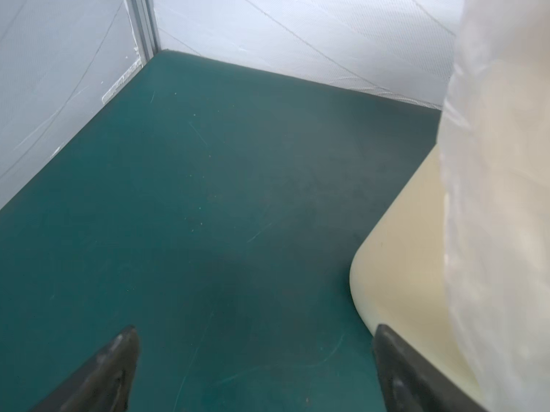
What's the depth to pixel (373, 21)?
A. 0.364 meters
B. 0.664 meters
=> A. 0.364 meters
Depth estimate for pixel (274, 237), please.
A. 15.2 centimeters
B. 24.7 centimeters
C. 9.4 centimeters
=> B. 24.7 centimeters
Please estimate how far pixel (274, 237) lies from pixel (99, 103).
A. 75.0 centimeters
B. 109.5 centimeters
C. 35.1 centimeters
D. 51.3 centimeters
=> C. 35.1 centimeters
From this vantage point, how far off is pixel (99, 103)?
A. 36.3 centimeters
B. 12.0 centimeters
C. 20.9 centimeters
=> A. 36.3 centimeters
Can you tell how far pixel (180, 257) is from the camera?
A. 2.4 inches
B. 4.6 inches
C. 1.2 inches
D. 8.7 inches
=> D. 8.7 inches
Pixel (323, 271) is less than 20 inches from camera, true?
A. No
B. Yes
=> B. Yes
